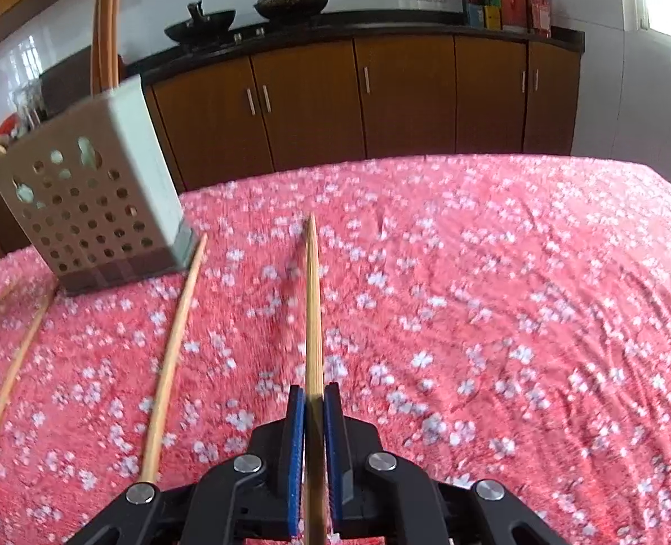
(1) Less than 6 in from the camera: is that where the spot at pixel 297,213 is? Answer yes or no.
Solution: no
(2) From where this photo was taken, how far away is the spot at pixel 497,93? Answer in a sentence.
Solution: The spot at pixel 497,93 is at a depth of 50.9 in.
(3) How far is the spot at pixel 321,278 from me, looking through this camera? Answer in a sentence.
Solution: In this image, the depth of the spot at pixel 321,278 is roughly 8.9 in.
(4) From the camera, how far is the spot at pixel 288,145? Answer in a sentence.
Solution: The spot at pixel 288,145 is at a depth of 52.3 in.
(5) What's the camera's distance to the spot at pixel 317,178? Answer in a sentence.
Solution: The z-distance from the camera to the spot at pixel 317,178 is 13.4 in.
